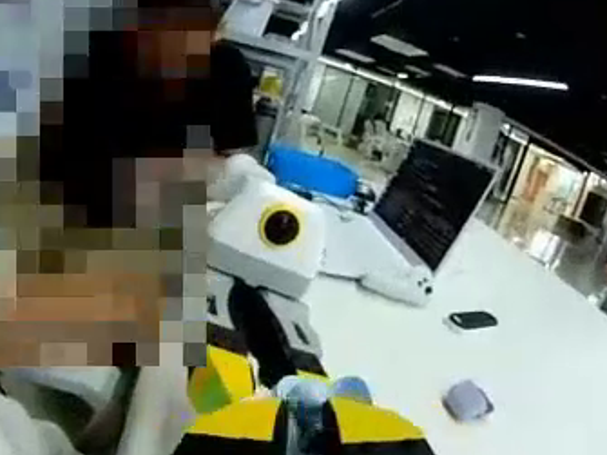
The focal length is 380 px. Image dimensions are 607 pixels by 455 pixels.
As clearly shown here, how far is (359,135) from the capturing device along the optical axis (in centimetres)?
534.0

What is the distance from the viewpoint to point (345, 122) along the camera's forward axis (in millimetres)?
5320

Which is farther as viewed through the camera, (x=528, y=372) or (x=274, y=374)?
(x=528, y=372)

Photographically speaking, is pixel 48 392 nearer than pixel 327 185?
Yes

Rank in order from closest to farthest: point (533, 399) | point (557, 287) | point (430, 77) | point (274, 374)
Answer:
1. point (274, 374)
2. point (533, 399)
3. point (557, 287)
4. point (430, 77)

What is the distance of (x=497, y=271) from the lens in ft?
3.149

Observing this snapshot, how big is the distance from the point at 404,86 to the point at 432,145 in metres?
4.842

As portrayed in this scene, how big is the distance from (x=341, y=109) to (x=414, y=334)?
16.793 ft

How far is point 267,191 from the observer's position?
0.760ft

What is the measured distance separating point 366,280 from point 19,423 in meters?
0.533

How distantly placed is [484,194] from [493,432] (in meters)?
0.410

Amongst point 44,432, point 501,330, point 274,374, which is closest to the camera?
point 274,374

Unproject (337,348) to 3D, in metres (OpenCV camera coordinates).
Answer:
(0.041, 0.149, 0.450)

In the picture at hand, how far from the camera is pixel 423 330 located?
545mm

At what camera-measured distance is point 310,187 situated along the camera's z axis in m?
1.168

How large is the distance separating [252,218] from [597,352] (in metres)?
0.823

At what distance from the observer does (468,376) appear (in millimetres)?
457

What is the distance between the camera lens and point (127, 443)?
0.238 meters

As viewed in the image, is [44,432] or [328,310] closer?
[44,432]

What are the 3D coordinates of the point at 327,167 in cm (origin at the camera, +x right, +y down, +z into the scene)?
(7.4, -18.8, 119.3)

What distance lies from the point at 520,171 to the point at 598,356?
515.3 centimetres

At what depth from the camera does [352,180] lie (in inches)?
47.03

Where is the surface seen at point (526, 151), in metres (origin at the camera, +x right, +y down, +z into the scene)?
(3.275, -1.106, 4.866)
